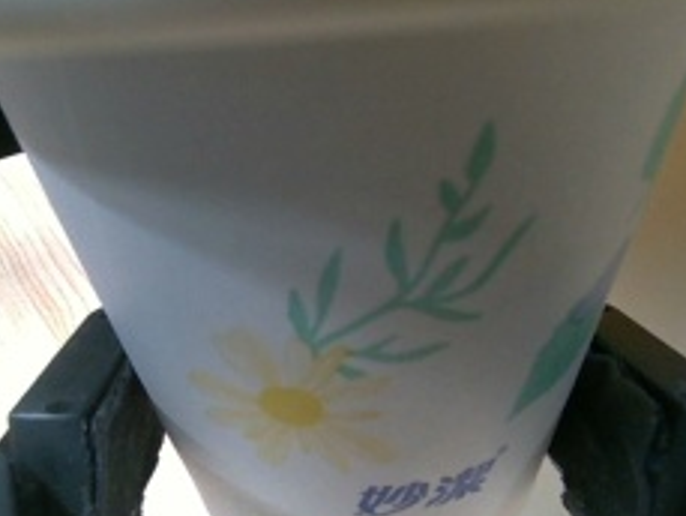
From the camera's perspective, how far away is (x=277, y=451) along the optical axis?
6.5cm

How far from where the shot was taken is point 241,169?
0.044m

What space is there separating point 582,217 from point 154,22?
3.4 cm

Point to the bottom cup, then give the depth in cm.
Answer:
[334, 367], 5.6 cm

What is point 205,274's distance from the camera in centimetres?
5.1

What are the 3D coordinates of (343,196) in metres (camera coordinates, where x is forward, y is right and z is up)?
(0.045, 0.000, 0.004)

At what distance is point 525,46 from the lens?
0.130 ft

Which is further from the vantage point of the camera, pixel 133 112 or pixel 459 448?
pixel 459 448

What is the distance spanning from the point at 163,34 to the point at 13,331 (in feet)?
0.878

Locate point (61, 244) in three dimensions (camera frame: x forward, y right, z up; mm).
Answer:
(325, -145, 7)

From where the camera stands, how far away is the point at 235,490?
0.073 meters

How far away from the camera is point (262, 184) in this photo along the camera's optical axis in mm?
45

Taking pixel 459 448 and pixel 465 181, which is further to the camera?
pixel 459 448

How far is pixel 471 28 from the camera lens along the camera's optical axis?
3.9 cm

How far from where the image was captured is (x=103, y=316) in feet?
0.282
